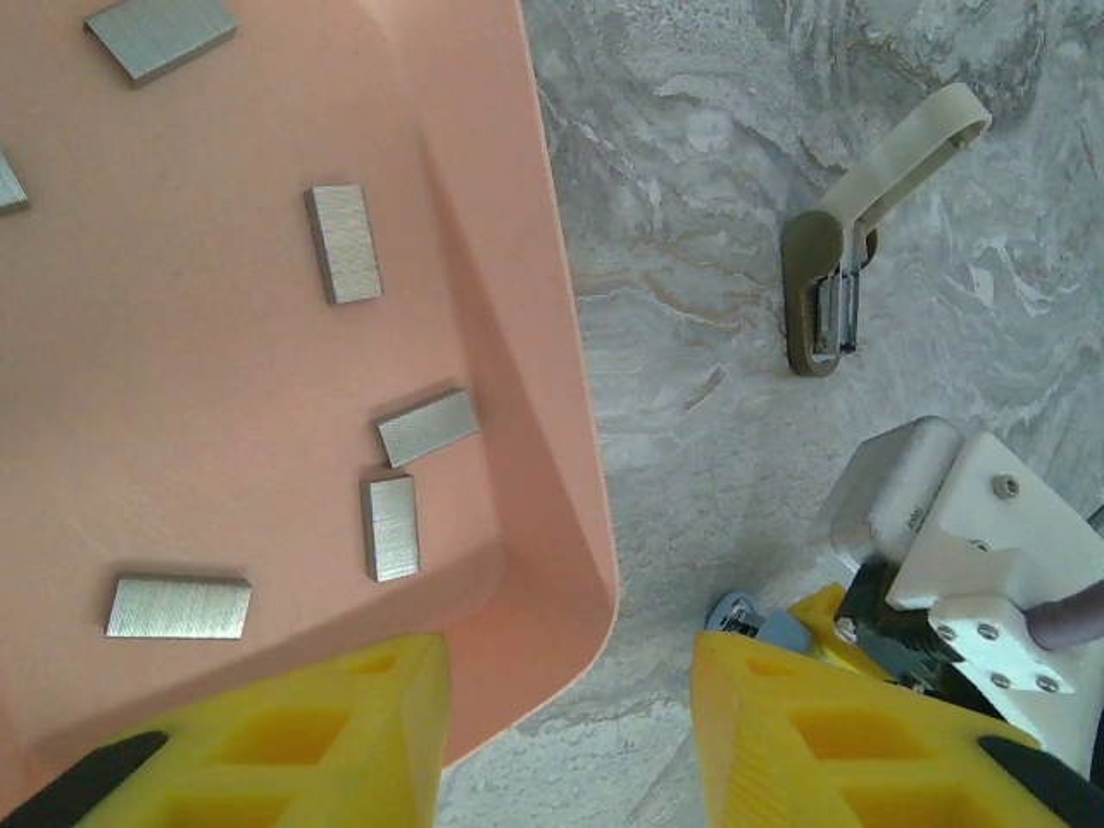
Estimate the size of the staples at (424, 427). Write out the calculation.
True span ≈ 2.7 cm
Edge pixels: (384, 446), (473, 405)
Apparent span = √((473 − 384)² + (446 − 405)²) = 98 px
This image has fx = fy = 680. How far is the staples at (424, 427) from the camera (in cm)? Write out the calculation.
Distance = focal length × true span / apparent span = 680 × 2.7 / 98 = 18.7 cm
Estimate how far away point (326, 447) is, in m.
0.167
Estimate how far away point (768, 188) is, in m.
0.263
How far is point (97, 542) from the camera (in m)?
0.140
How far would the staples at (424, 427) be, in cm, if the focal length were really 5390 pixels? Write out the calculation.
Distance = focal length × true span / apparent span = 5390 × 2.7 / 98 = 148.5 cm
